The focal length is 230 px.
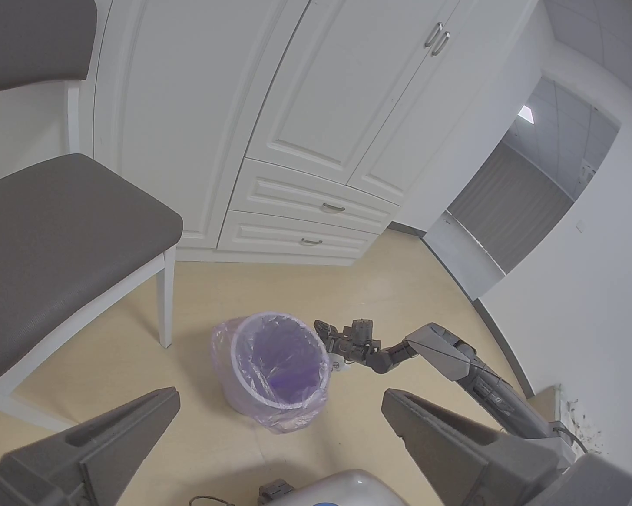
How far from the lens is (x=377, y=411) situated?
28.04 inches

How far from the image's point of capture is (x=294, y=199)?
0.793 metres

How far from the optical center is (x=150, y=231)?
0.861ft

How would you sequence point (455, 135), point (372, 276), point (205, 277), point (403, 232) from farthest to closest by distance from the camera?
1. point (403, 232)
2. point (372, 276)
3. point (455, 135)
4. point (205, 277)

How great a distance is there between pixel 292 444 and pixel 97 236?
67.1cm

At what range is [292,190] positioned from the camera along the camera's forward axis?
0.760 m

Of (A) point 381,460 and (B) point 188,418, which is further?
(A) point 381,460

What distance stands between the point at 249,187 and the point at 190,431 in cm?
71.5

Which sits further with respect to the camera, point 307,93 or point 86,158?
point 307,93

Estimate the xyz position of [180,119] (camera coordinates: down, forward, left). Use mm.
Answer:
(-335, 445, 311)

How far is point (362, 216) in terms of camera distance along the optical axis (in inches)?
40.30

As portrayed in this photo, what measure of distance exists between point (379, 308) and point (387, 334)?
0.546 feet

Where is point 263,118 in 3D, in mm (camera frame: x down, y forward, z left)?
(-360, 548, 128)

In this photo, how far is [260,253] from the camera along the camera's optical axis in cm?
92.5

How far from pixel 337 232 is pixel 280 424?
0.811m

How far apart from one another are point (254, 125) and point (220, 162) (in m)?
0.136

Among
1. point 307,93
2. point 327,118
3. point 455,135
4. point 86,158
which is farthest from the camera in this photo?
point 455,135

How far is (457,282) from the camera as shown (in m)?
2.327

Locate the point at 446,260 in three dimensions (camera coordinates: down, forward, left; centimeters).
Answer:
(5.5, 261.8, -160.8)

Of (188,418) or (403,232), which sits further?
(403,232)

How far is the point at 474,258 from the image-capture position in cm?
383.6

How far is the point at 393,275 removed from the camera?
155.7 centimetres

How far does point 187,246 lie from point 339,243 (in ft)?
2.247
